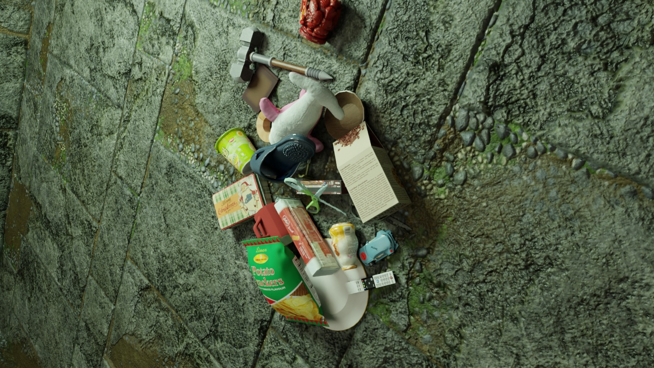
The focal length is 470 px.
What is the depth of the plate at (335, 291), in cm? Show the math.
Opposite edges: (336, 272), (353, 326)
Physical span: about 14.1 cm
Span in pixels = sqrt((353 - 336)^2 + (326 - 272)^2) = 57 px
Depth = focal length * physical span / span in pixels = 470 * 14.1 / 57 = 116.3 cm
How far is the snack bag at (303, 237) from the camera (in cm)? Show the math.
Opposite edges: (288, 198), (326, 275)
Physical span: about 20.9 cm
Span in pixels = sqrt((326 - 288)^2 + (275 - 198)^2) = 86 px
Depth = focal length * physical span / span in pixels = 470 * 20.9 / 86 = 114.2 cm
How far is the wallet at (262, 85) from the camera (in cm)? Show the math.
Opposite edges: (269, 69), (247, 104)
Physical span: about 11.4 cm
Span in pixels = sqrt((269 - 247)^2 + (104 - 69)^2) = 41 px
Depth = focal length * physical span / span in pixels = 470 * 11.4 / 41 = 130.7 cm
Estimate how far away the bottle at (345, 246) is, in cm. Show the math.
Opposite edges: (340, 222), (351, 269)
Physical span: about 11.1 cm
Span in pixels = sqrt((351 - 340)^2 + (269 - 222)^2) = 48 px
Depth = focal length * physical span / span in pixels = 470 * 11.1 / 48 = 108.7 cm
